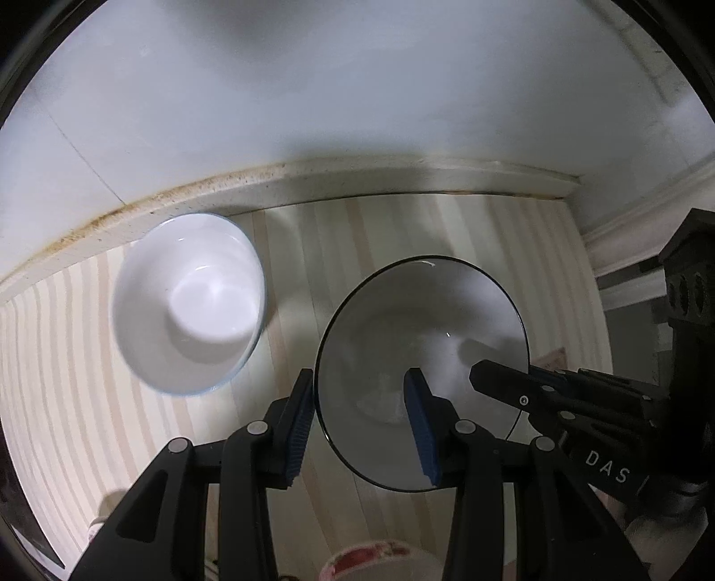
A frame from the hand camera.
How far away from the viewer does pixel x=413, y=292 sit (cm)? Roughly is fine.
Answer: About 15 centimetres from the camera.
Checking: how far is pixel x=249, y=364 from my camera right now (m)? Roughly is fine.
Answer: I'd say 0.22 metres.
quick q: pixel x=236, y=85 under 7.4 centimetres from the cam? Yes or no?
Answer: no
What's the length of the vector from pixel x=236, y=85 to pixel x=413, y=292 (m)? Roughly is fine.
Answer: Straight line: 0.17 metres.
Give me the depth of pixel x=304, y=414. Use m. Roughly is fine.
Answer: About 0.09 metres from the camera.
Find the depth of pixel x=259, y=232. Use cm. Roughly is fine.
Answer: Looks like 24 centimetres.
